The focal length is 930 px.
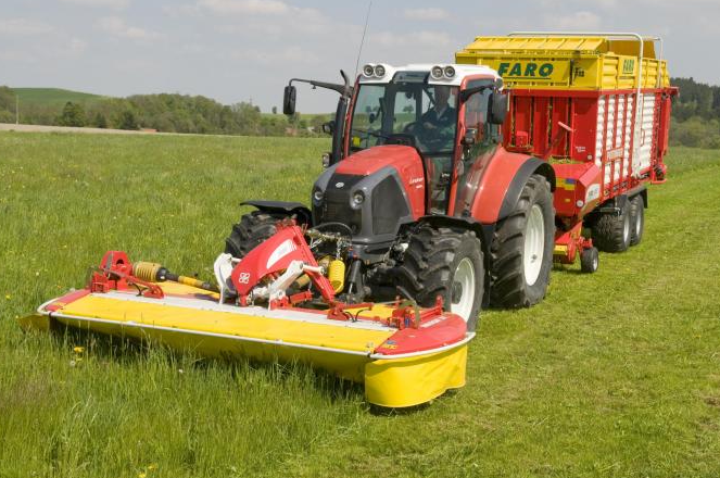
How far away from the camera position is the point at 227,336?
236 inches

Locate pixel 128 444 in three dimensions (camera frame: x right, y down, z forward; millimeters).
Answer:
(-1228, 1093, 4975)

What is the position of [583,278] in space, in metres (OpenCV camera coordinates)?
(2.59, 0.46, 10.69)

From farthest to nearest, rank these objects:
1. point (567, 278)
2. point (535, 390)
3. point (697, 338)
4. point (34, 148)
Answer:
1. point (34, 148)
2. point (567, 278)
3. point (697, 338)
4. point (535, 390)

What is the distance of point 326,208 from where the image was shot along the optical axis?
7.48 m

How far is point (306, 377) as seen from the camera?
5.91m

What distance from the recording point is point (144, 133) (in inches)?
1935

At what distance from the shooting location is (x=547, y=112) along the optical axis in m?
11.3

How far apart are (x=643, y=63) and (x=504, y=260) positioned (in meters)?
5.96

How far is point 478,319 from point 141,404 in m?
3.50

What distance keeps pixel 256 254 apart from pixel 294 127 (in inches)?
152

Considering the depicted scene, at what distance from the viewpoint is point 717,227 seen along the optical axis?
14.9m

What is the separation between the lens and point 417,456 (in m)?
5.35

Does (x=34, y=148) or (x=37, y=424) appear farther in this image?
(x=34, y=148)

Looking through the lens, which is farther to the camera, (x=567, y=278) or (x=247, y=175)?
(x=247, y=175)

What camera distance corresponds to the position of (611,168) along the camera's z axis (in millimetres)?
11944

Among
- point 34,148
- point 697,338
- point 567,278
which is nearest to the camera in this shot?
point 697,338

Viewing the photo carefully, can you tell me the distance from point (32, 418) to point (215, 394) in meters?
1.07

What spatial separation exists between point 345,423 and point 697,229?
34.5 ft

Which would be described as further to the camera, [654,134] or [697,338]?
[654,134]

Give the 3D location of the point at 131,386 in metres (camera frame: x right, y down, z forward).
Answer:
(-1.41, 0.91, 5.80)

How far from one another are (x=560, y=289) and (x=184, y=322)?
5073 mm

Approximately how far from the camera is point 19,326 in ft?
22.8
